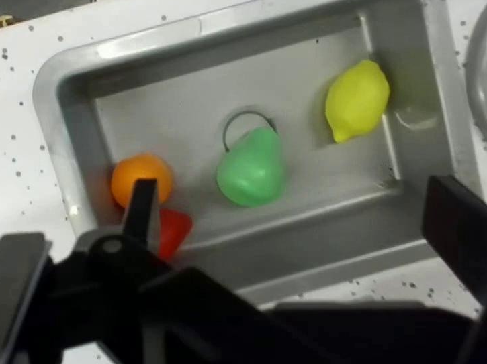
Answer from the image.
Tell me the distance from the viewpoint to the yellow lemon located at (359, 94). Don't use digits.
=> Thirteen inches.
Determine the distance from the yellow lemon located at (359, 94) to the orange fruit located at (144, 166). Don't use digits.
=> Six inches.
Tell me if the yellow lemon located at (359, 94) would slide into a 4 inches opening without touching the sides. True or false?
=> True.
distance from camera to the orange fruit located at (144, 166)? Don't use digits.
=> Thirteen inches.
